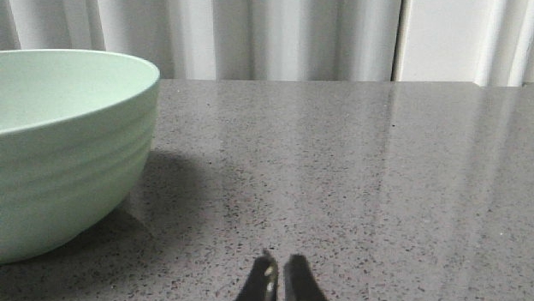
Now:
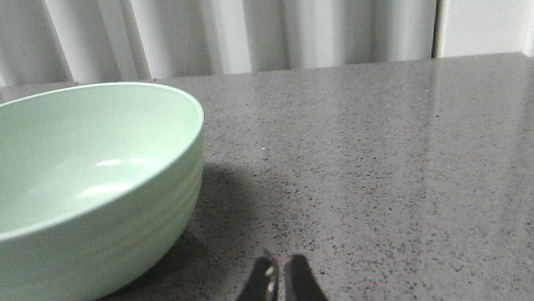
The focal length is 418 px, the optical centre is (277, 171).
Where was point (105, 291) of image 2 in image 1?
[28, 244]
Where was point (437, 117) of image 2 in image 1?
[394, 126]
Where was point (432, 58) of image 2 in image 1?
[391, 81]
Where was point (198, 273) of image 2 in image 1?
[137, 244]
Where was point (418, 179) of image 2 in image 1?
[372, 174]
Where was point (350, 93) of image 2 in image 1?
[311, 103]
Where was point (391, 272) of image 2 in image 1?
[342, 249]
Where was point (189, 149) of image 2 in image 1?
[139, 97]
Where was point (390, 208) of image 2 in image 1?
[345, 197]
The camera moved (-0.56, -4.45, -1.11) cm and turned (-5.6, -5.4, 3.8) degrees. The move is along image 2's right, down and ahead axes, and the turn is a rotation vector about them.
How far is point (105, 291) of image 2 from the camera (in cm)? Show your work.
In image 1: (28, 244)
Lens distortion: small
Without the rotation = (28, 244) rotated by (5.6, 5.4, -3.8) degrees = (85, 214)
Parallax in y = 214 - 291 = -77 px
Pixels from centre = 214 - 171 = 43 px
Depth = (focal length × move down - pixels from centre × move ahead) / parallax = (418 × (-4.45) - 43 × (-1.11)) / (-77) = (-1860.1 - (-47.73)) / (-77) = -1812.37 / (-77) = 23.5 cm
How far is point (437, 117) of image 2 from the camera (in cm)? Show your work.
In image 1: (394, 126)
Lens distortion: small
Without the rotation = (394, 126) rotated by (5.6, 5.4, -3.8) degrees = (435, 73)
Parallax in y = 73 - 117 = -44 px
Pixels from centre = 73 - 171 = -98 px
Depth = (focal length × move down - pixels from centre × move ahead) / parallax = (418 × (-4.45) - (-98) × (-1.11)) / (-44) = (-1860.1 - 108.78) / (-44) = -1968.88 / (-44) = 44.7 cm
